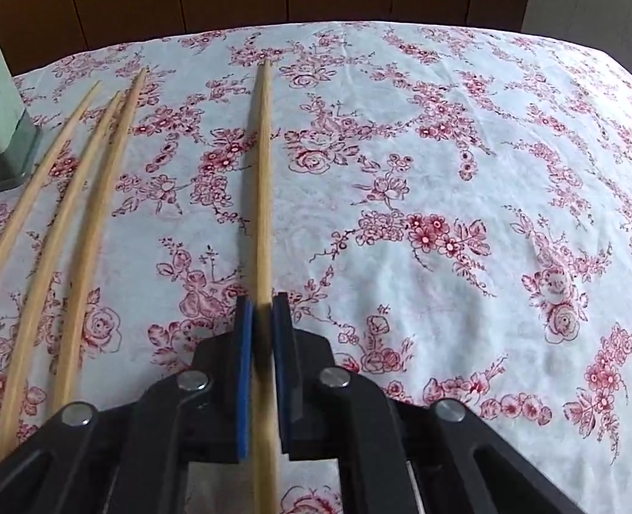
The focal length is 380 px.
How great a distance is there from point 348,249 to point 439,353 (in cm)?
5.5

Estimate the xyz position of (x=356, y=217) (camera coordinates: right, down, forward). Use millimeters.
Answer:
(18, -17, 163)

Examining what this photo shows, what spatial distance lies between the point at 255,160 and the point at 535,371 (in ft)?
0.528

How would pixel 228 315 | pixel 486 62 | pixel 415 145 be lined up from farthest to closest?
pixel 486 62
pixel 415 145
pixel 228 315

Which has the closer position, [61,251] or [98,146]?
[61,251]

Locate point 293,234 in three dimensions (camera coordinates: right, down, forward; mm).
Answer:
(-9, -9, 156)

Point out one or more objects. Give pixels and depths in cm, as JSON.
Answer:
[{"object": "floral worktop", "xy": [507, 197], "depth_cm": 17.8}]

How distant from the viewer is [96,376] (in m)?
0.114

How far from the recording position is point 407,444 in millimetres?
74

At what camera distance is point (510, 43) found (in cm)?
31.0

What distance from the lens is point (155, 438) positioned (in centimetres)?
6.1

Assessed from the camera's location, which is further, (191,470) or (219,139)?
(219,139)

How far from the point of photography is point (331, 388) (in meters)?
0.080

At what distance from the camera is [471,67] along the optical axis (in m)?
0.262

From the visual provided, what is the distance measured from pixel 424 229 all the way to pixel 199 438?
12.7 cm

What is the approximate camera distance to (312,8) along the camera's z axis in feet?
3.826

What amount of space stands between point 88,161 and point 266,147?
98mm

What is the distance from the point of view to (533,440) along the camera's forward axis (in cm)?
11.0
